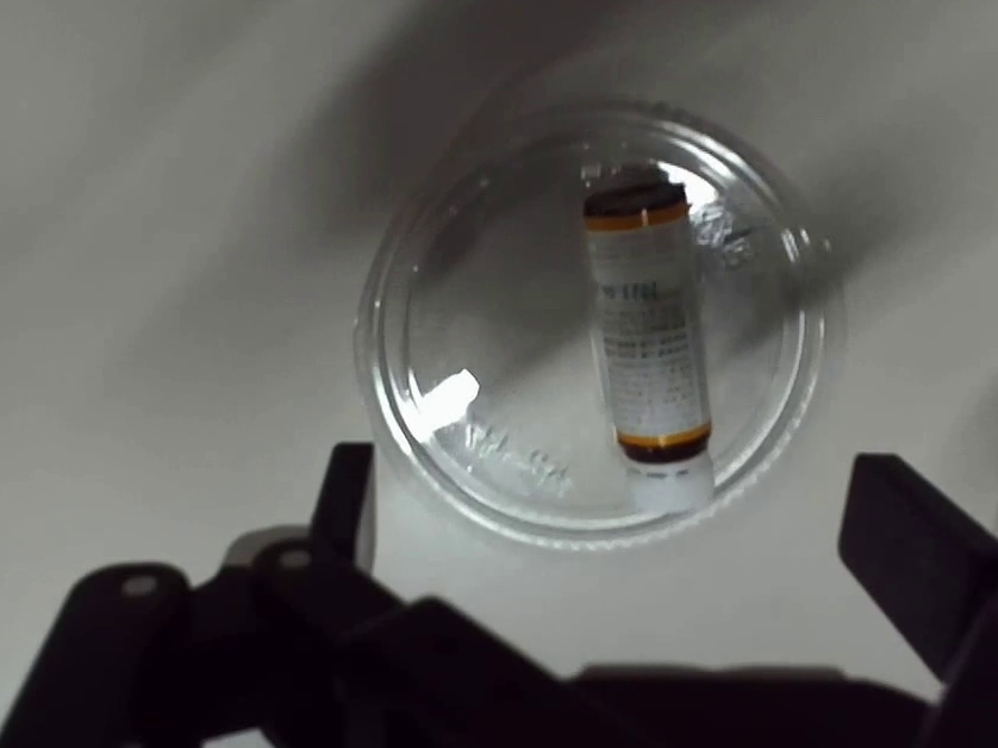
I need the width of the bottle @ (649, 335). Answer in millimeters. About 26 millimeters, judging by the image.
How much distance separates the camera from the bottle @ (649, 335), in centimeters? Estimated at 20.8 centimeters.
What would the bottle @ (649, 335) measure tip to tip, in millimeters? Around 89 millimeters long.
